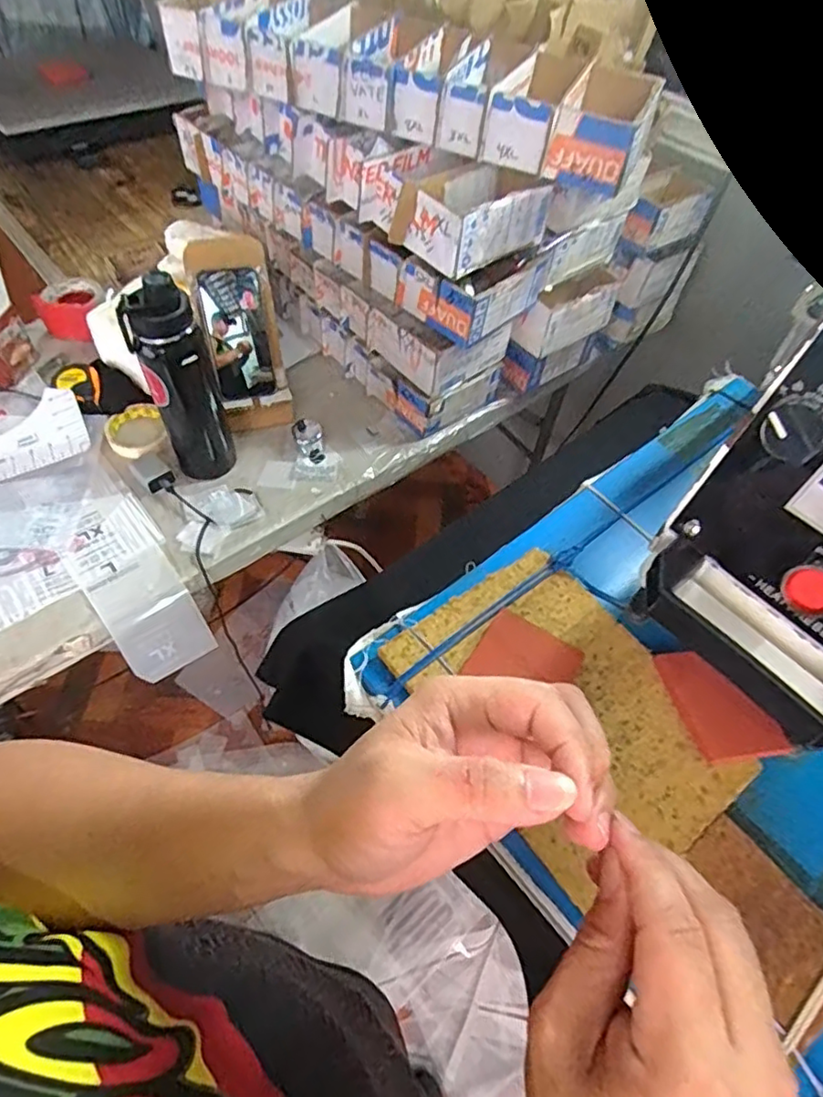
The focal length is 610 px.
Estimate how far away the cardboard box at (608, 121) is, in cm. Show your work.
Opposite edges: (618, 66), (583, 189)
True size across the line of sight ≈ 15.3 cm
Size in the image = √((618 − 583)² + (189 − 66)²) = 128 px
Depth = focal length × true size ÷ size in the image = 610 × 15.3 ÷ 128 = 72.9 cm
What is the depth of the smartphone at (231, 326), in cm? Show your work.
Opposite edges: (225, 269), (245, 399)
True size across the line of sight ≈ 17.6 cm
Size in the image = √((245 − 225)² + (399 − 269)²) = 132 px
Depth = focal length × true size ÷ size in the image = 610 × 17.6 ÷ 132 = 81.3 cm
